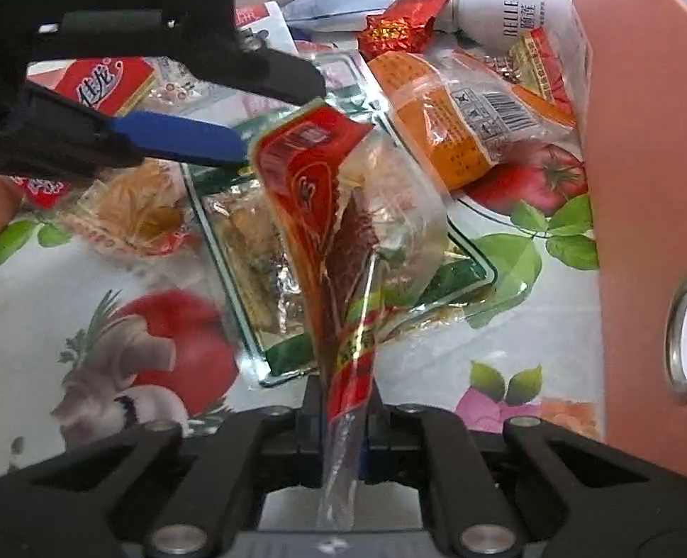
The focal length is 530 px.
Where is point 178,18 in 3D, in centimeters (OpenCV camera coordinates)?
(-4.7, -7.4, 13.2)

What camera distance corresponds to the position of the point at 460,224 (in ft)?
0.81

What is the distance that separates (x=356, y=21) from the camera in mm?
388

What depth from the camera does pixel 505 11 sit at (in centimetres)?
32.9

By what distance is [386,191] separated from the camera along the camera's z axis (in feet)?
0.44

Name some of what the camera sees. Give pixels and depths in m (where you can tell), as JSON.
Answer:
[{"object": "green-bordered clear packet", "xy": [270, 294]}, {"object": "red foil sachet", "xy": [402, 26], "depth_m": 0.351}, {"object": "red snack packet", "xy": [327, 221], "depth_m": 0.134}, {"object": "orange packet", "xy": [441, 108], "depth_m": 0.259}, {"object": "white bottle", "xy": [512, 5], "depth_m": 0.325}, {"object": "floral-cloth worktop", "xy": [30, 335], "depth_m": 0.212}]

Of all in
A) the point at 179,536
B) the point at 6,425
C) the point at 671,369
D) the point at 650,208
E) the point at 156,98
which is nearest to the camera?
the point at 179,536

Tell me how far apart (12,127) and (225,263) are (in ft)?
0.34

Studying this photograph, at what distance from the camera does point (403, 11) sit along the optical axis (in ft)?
1.18

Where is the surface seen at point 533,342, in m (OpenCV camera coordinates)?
(0.074, 0.025, 0.196)

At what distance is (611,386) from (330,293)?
11.0 cm

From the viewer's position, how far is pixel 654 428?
111mm

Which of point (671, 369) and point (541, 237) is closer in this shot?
point (671, 369)

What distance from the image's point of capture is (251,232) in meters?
0.22

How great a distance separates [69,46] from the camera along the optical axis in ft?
0.44

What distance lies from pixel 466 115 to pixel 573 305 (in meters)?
0.11

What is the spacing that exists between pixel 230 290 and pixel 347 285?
9.7cm

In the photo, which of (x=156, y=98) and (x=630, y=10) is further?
(x=156, y=98)
